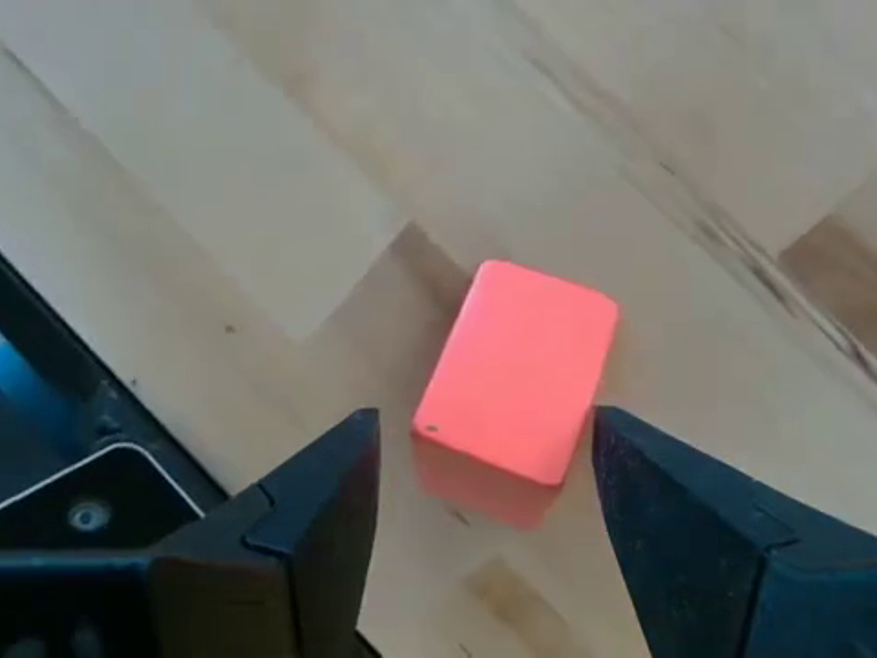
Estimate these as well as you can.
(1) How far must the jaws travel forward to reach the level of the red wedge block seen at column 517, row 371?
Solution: About 0.6cm.
